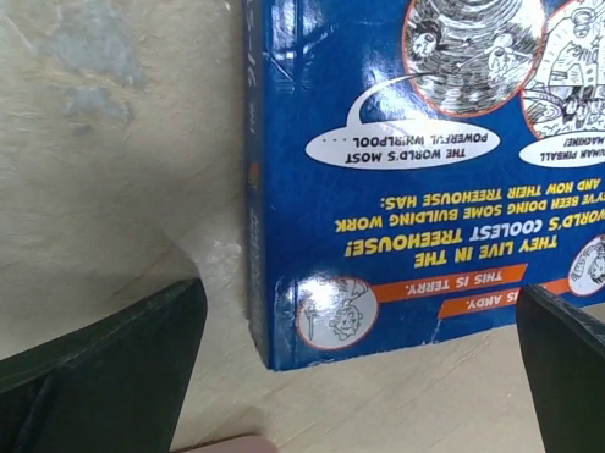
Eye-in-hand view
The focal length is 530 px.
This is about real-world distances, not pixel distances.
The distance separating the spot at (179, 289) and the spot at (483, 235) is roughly 83 millimetres.
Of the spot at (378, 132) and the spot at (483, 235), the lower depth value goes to the spot at (378, 132).
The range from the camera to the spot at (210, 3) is 126 millimetres.
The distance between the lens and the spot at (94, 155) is 136 millimetres.
